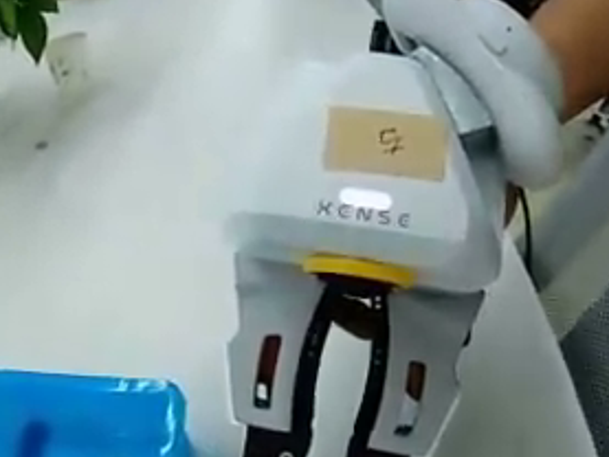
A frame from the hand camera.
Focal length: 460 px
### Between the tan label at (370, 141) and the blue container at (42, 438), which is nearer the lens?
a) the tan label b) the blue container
a) the tan label

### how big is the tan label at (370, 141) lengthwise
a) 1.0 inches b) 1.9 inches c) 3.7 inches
a) 1.0 inches

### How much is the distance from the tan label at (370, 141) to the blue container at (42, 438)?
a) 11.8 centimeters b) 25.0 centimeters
b) 25.0 centimeters

